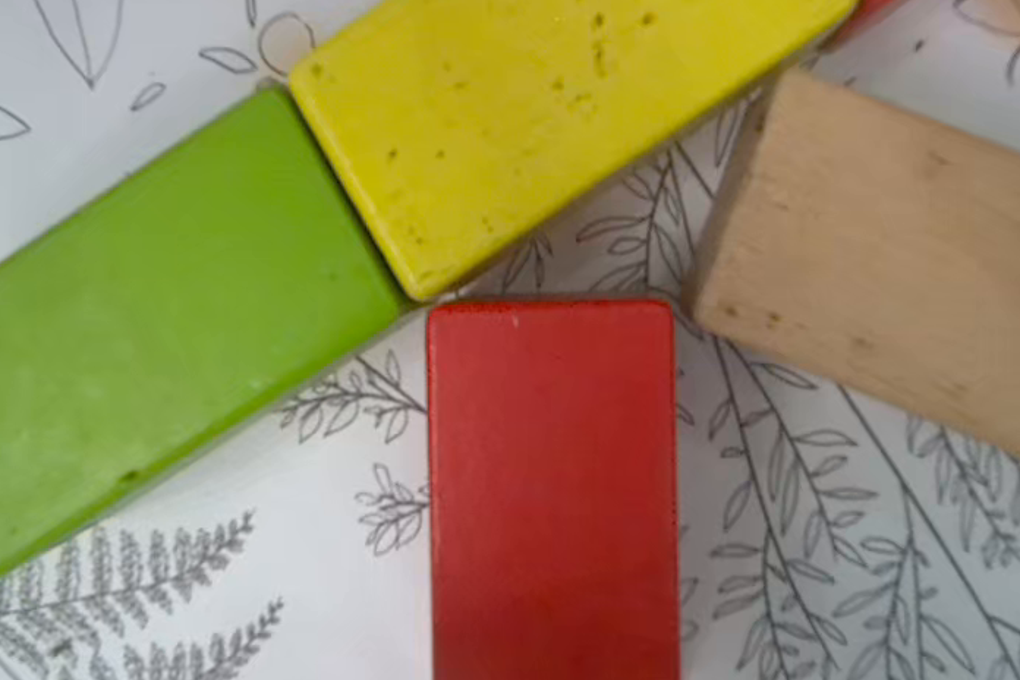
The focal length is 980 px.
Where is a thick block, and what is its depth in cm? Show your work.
Pixel: (207, 285)
Edges: (54, 227), (199, 448)
Span in the image = √((199 - 54)² + (448 - 227)²) = 264 px
Real span ≈ 3.0 cm
Depth = focal length × real span / span in the image = 980 × 3.0 / 264 = 11.1 cm
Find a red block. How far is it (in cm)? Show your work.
Pixel: (550, 375)
Edges: (433, 573), (677, 568)
Span in the image = √((677 - 433)² + (573 - 568)²) = 244 px
Real span ≈ 2.8 cm
Depth = focal length × real span / span in the image = 980 × 2.8 / 244 = 11.2 cm
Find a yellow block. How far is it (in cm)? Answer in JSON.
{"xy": [608, 16], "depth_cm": 11.2}
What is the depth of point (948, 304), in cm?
11.0
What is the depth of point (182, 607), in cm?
14.6
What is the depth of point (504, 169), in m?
0.113
